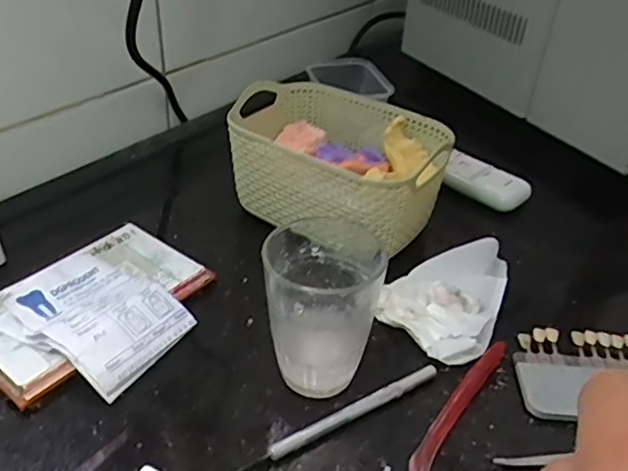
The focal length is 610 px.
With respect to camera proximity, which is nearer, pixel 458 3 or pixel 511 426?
pixel 511 426

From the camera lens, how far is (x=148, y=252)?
0.451 metres

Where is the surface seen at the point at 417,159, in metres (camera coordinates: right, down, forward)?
(0.083, -0.061, 0.493)

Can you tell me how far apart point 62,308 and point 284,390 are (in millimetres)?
150

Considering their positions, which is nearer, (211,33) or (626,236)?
(626,236)

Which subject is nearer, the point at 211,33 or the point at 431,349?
the point at 431,349

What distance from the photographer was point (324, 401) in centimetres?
36.4

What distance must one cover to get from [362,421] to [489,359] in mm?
92

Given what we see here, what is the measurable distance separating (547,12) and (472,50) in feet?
0.321

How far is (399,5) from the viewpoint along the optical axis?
33.77 inches

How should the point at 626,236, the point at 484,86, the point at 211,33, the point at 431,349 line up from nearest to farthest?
1. the point at 431,349
2. the point at 626,236
3. the point at 484,86
4. the point at 211,33

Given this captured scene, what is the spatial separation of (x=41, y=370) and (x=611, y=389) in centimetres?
32.1

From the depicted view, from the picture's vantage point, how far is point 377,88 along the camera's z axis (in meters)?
0.674

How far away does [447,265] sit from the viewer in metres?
0.448

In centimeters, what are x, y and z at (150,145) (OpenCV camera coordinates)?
(-17.1, -9.4, 63.7)

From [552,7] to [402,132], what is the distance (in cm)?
24.4

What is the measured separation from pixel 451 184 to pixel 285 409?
1.058 ft

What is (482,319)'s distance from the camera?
1.300 ft

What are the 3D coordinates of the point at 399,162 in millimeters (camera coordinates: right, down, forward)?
(69, -59, 496)

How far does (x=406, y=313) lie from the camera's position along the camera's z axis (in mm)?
414

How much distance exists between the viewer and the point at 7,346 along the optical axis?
0.368m

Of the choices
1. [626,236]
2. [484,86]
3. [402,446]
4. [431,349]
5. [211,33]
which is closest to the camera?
[402,446]

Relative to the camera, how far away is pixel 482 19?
0.692 m
